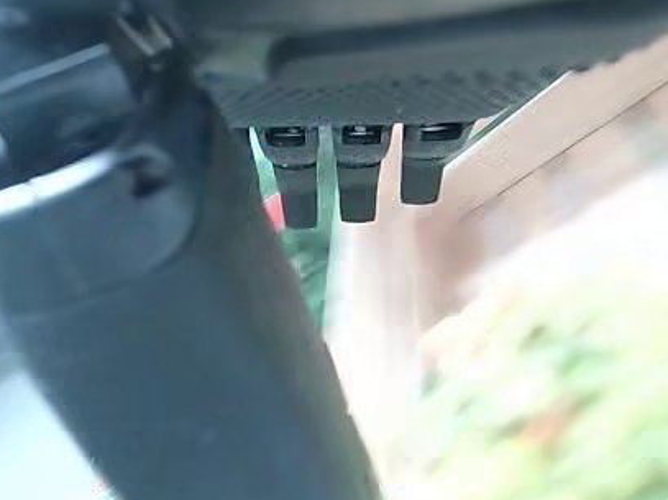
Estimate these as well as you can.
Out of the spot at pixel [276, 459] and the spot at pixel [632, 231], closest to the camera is the spot at pixel [276, 459].
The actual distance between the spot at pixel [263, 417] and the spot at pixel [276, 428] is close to 0.3 cm.
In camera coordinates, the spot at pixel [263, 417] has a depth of 7.0 cm.
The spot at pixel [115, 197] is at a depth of 5.2 cm.
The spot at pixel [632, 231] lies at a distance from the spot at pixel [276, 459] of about 36.5 cm.
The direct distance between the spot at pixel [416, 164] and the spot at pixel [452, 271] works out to 34.5 cm.
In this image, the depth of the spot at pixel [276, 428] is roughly 7.2 cm.
